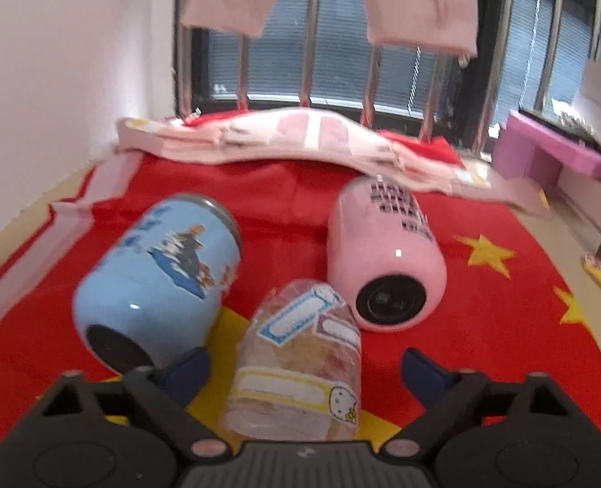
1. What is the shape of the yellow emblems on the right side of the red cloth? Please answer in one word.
Star
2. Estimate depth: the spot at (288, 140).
497 mm
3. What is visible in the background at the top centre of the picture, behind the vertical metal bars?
It is a window with horizontal blinds.
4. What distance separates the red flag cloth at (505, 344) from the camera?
216 mm
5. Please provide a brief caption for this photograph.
Robot gripper facing three overturned cups
